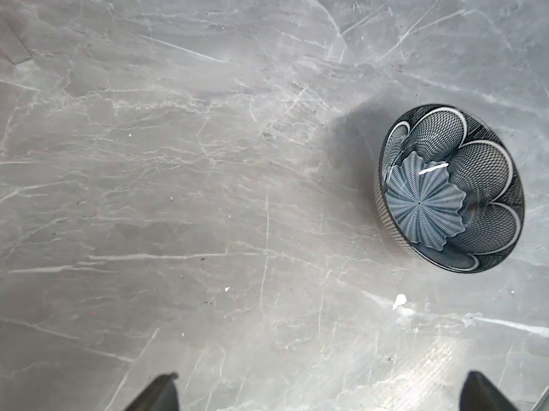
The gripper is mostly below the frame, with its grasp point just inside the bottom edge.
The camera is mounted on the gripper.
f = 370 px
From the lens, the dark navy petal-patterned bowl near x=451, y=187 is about three hundred four millimetres away.
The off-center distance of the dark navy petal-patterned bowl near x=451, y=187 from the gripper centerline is one hundred seven millimetres right.
